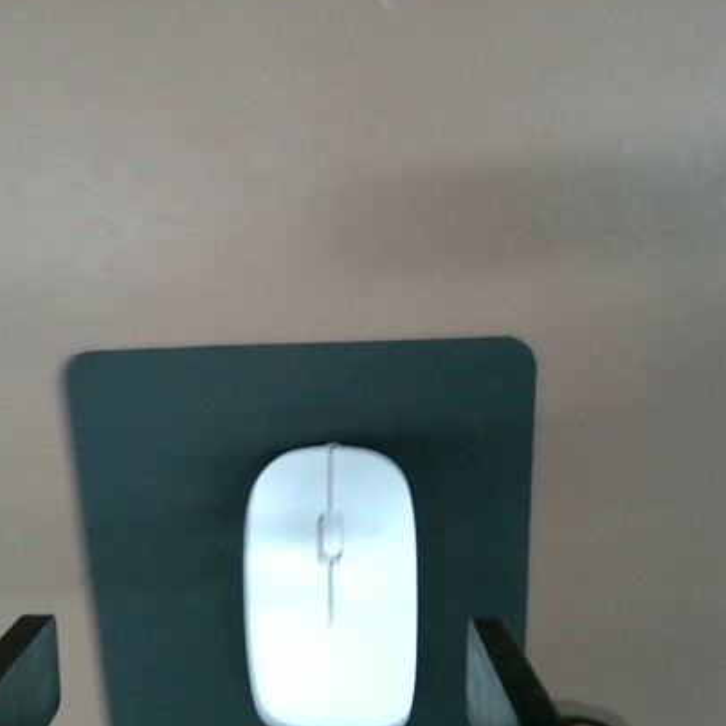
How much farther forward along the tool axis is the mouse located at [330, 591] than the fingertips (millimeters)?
69
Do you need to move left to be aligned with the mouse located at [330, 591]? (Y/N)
N
